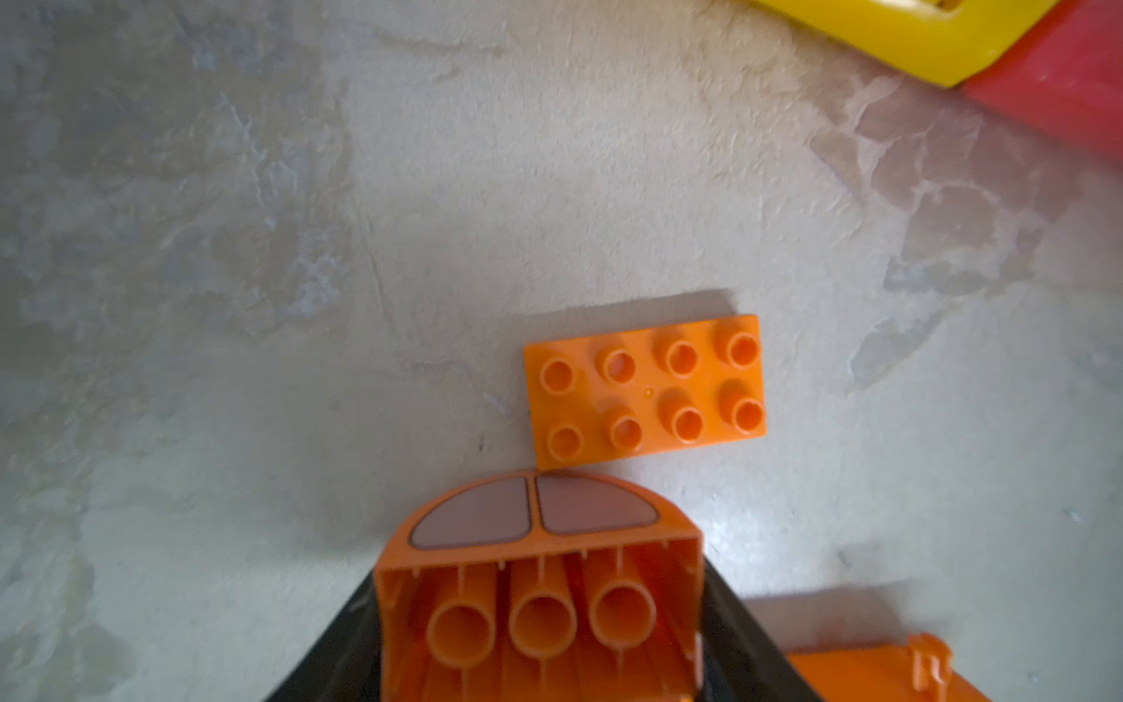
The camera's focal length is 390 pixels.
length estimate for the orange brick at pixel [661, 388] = 6.2 centimeters
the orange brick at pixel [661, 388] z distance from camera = 10.4 centimeters
